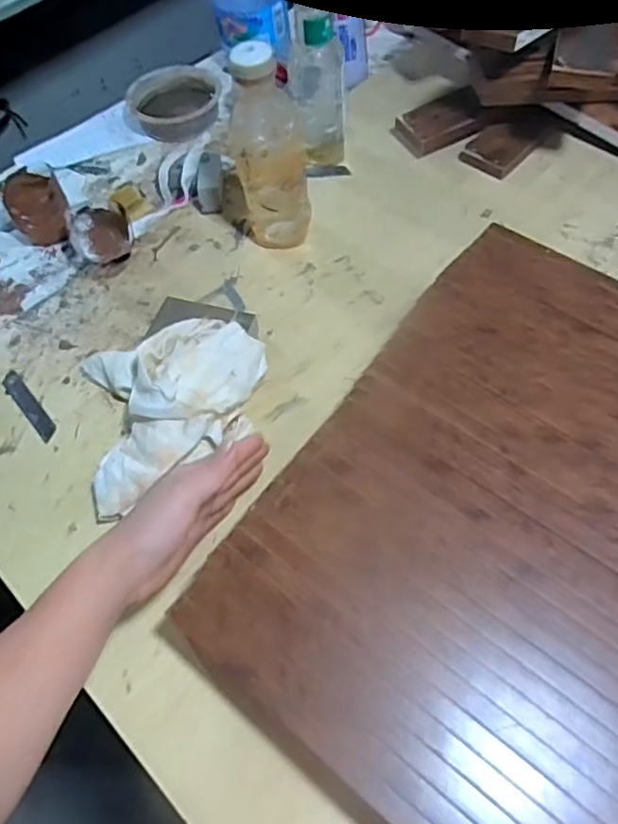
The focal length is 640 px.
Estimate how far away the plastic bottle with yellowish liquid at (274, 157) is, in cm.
64.1
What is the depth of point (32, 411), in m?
0.625
